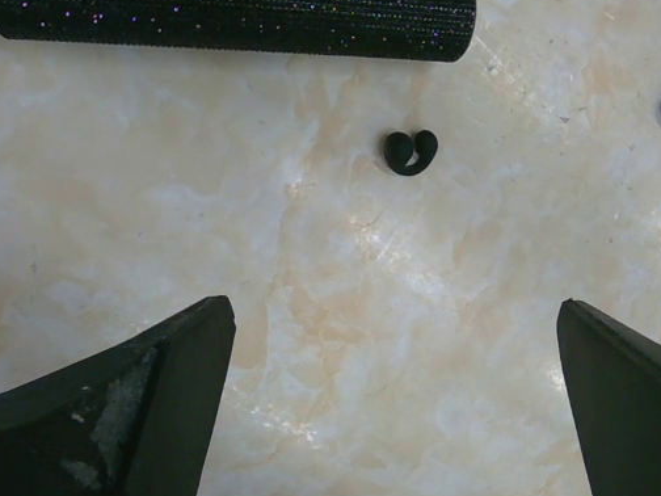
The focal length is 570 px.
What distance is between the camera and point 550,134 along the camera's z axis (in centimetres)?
29.0

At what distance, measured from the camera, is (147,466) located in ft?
0.341

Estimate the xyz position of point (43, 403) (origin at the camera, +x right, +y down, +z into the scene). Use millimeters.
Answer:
(-40, 22, 84)

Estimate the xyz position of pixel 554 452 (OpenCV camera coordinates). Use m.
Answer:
(0.136, 0.124, 0.333)

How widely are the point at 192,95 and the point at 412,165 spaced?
10.7 cm

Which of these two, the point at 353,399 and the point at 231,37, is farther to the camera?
the point at 353,399

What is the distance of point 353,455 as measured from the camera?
1.023 ft

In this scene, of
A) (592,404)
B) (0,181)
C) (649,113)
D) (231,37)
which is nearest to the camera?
(592,404)

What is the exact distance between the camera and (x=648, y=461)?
0.296 ft

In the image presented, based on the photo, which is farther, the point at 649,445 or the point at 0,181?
the point at 0,181

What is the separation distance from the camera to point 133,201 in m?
0.267

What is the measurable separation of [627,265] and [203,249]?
9.26 inches

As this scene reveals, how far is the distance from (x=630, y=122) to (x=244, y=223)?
214 millimetres

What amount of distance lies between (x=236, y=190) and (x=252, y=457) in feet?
0.458

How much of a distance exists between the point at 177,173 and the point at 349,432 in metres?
0.161

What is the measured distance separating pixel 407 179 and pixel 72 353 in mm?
179

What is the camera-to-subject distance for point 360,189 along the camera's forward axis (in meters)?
0.281

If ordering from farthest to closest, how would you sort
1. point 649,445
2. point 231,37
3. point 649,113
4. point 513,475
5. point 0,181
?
point 513,475 → point 649,113 → point 0,181 → point 231,37 → point 649,445

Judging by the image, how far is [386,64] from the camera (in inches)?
10.62

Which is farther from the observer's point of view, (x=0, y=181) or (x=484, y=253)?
(x=484, y=253)

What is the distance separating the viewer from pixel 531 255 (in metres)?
0.303

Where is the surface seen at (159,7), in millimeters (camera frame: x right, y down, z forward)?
(-63, -90, 218)

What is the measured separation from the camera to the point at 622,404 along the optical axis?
102 millimetres
